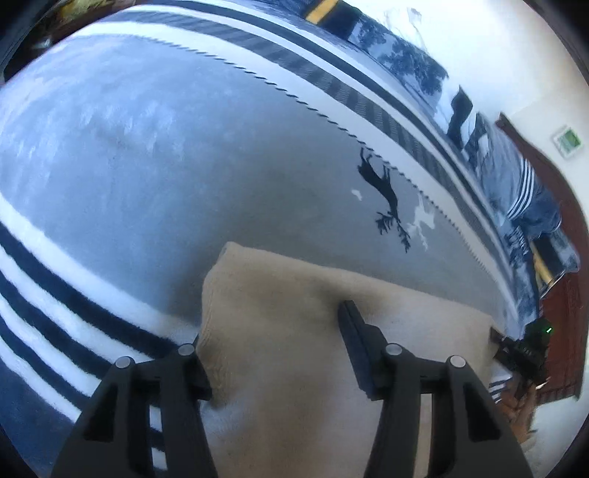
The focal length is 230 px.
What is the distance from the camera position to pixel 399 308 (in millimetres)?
142

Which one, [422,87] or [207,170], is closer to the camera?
[207,170]

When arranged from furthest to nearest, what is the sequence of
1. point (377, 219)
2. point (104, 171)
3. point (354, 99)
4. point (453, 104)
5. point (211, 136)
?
point (453, 104) > point (354, 99) > point (377, 219) > point (211, 136) > point (104, 171)

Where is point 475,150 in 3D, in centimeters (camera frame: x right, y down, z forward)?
(70.2, -37.0, 59.6)

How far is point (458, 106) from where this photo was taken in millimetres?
555

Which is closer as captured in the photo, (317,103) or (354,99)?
(317,103)

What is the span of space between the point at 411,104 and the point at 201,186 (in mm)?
658

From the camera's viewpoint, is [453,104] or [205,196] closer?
[205,196]

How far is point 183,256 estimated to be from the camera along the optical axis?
0.103 meters

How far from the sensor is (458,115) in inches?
22.52

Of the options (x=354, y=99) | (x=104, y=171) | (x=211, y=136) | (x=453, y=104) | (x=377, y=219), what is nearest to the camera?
(x=104, y=171)

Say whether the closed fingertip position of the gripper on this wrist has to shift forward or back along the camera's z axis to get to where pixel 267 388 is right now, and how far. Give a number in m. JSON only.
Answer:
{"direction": "back", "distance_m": 0.031}

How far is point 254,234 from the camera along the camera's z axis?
12.6cm

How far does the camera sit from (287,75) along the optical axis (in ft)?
0.714

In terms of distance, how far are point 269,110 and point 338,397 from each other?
22.4 cm

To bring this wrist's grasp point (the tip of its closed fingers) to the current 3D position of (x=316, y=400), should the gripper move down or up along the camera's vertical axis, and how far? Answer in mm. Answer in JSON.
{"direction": "down", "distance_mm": 53}

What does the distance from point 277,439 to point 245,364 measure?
0.051 m

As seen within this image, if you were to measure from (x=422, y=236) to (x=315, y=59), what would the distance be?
0.337 m

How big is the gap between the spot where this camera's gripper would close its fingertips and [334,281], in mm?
29

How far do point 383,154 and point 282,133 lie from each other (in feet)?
0.465

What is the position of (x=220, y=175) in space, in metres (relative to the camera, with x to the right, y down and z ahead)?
(-0.044, -0.043, 0.128)

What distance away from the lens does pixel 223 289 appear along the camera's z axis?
0.353 ft

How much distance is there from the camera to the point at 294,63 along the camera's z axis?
0.246m

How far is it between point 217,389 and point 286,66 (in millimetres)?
339

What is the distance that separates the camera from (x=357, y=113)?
26.1 centimetres

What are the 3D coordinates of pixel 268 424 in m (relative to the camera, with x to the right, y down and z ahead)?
(-0.013, 0.095, 0.092)

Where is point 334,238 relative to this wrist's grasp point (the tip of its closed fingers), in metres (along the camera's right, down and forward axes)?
(0.029, -0.040, 0.025)
